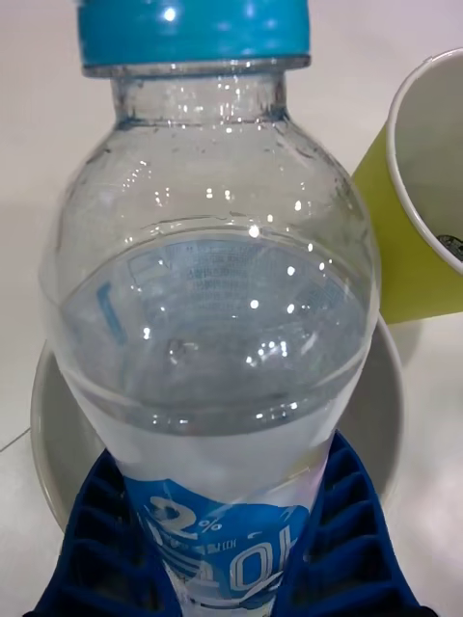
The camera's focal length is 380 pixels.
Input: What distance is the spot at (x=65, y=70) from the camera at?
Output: approximately 49.7cm
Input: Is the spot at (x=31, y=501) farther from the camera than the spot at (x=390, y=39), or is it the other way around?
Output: the spot at (x=390, y=39)
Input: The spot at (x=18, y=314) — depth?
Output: approximately 41.7cm
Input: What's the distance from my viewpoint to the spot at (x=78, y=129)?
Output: approximately 47.8cm
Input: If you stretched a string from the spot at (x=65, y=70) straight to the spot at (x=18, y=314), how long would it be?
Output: approximately 33.3cm
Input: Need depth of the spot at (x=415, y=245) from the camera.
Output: approximately 27.7cm
